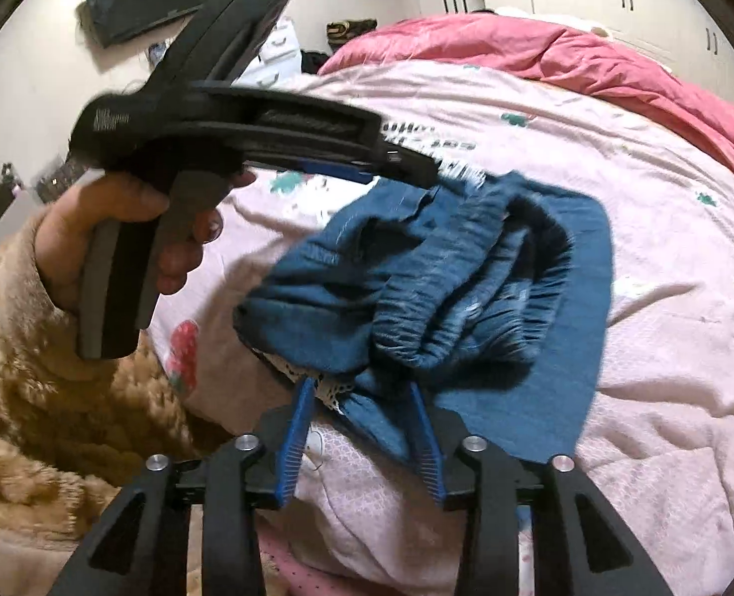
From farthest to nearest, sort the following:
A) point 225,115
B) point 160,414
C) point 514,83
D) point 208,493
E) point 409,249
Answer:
1. point 514,83
2. point 160,414
3. point 409,249
4. point 225,115
5. point 208,493

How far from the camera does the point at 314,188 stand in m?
0.285

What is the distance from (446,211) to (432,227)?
15 millimetres

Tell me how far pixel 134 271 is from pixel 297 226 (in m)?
0.153

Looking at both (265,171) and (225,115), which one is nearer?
(225,115)

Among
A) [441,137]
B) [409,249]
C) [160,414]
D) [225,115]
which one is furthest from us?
[441,137]

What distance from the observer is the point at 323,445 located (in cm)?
14.5

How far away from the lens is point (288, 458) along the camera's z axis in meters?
0.075

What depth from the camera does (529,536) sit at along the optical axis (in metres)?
0.090

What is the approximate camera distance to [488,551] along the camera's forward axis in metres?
0.041

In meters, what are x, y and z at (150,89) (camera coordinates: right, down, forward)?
(-0.076, -0.075, 0.068)

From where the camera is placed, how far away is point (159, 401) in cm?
26.9

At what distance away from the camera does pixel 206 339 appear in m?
0.212

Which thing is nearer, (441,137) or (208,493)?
(208,493)

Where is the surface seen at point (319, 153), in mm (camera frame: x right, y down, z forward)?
(-16, -50, 97)

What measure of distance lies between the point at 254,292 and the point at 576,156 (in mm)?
359

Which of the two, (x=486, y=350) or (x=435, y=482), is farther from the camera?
(x=486, y=350)

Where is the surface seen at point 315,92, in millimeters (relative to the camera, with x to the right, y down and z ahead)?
(-104, -426, 521)

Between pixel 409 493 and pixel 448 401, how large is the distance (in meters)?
0.049

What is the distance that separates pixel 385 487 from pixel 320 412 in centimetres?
5.3

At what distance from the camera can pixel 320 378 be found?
0.146 metres

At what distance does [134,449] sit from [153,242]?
256 mm

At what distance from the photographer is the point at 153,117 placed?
6.7 centimetres
